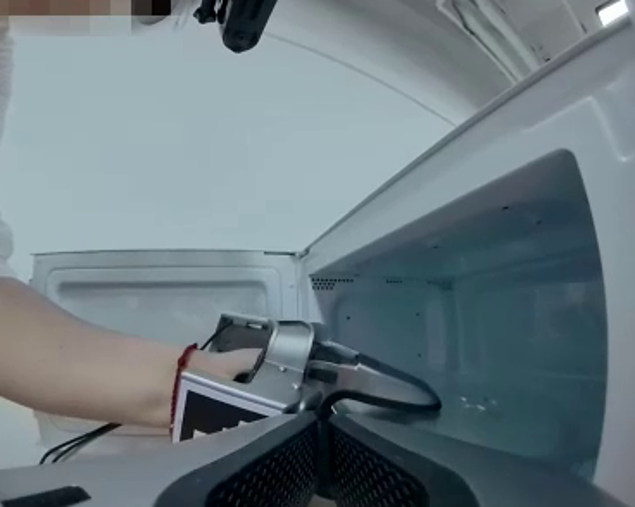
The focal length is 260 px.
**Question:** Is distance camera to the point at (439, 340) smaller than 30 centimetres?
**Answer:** No

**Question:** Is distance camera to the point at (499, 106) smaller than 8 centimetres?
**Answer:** No

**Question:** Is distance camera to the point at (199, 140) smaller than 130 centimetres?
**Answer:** Yes

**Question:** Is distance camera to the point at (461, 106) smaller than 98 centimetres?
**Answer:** No

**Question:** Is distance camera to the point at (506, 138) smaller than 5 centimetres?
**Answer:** No

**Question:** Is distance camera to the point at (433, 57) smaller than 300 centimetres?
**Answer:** Yes

